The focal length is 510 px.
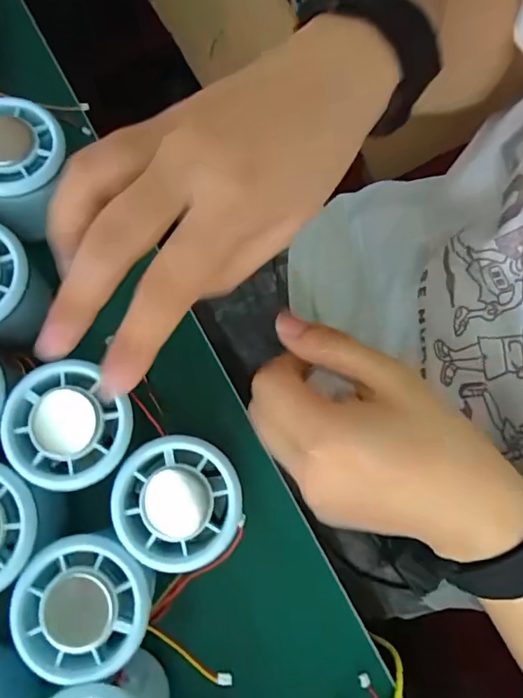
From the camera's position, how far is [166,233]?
0.180 m

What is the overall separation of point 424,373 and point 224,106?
0.225 meters

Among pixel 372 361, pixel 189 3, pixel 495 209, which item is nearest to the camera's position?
pixel 372 361

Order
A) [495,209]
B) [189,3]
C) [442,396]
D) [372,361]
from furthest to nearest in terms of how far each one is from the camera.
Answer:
1. [189,3]
2. [442,396]
3. [495,209]
4. [372,361]

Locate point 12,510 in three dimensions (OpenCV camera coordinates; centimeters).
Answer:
(-10.9, 7.0, 22.0)

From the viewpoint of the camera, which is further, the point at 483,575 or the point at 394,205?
the point at 394,205

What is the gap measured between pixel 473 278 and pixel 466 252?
1.6cm

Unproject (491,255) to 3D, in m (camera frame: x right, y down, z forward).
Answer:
(0.125, -0.051, 0.283)

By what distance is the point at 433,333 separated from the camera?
1.106 ft

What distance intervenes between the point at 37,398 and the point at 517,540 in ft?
0.717

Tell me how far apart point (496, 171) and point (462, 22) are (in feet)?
0.289

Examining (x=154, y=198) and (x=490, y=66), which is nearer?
(x=154, y=198)

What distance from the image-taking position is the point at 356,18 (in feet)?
0.684

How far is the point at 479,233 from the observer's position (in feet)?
0.967

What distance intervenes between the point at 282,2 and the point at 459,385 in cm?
39.9

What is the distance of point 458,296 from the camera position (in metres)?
0.320

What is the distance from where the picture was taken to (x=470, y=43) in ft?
0.997

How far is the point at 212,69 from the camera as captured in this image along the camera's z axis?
1.608 feet

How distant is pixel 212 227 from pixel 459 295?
19.7 centimetres

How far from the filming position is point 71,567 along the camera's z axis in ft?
0.716

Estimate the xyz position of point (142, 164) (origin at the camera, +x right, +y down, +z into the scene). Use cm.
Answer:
(-4.3, -6.7, 18.2)

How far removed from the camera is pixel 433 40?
20.8cm

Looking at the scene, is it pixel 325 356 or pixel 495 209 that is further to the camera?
pixel 495 209
